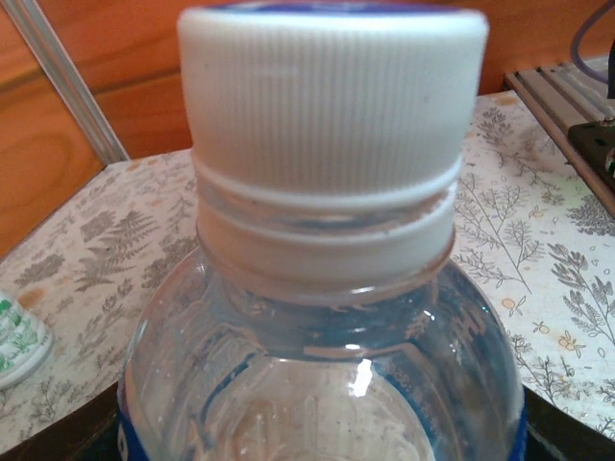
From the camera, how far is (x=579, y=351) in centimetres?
22.4

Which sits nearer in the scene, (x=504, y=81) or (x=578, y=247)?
(x=578, y=247)

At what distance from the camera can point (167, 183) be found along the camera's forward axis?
0.57 meters

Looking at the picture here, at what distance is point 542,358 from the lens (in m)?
0.23

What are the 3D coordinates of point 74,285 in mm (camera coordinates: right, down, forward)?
(-263, 63, 419)

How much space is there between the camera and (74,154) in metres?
0.70

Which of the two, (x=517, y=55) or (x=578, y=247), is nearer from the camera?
(x=578, y=247)

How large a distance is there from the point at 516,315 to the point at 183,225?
36.8cm

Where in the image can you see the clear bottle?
(327, 383)

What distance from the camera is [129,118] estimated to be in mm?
714

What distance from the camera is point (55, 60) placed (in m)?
0.65

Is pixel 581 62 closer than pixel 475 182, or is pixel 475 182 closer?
pixel 475 182

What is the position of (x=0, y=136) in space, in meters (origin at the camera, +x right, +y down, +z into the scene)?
(-0.479, -0.144, 0.577)

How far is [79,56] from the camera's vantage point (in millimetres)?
652

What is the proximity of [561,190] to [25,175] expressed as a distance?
74.8 cm

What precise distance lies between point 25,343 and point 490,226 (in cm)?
41.4

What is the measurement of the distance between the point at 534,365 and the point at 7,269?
23.55 inches

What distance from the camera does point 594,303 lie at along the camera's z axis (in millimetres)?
245
